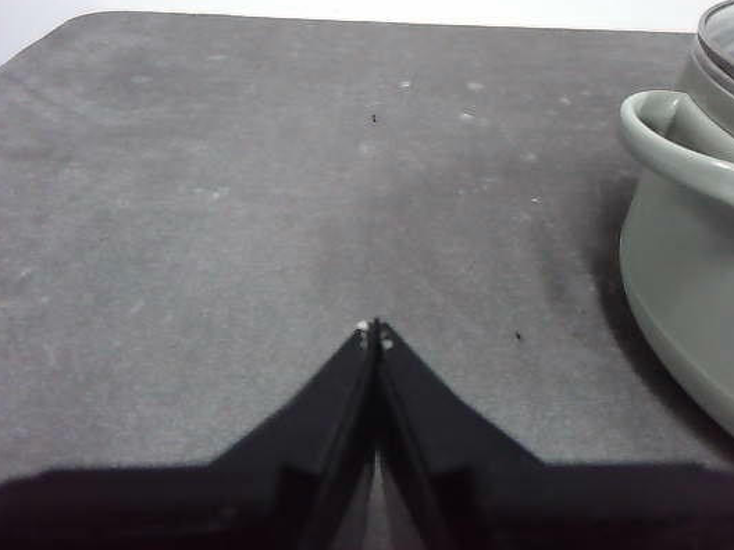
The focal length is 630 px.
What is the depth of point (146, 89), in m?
0.541
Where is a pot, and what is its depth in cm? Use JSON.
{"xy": [715, 238], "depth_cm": 22.5}
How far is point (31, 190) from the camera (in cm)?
40.0
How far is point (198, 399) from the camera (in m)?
0.267
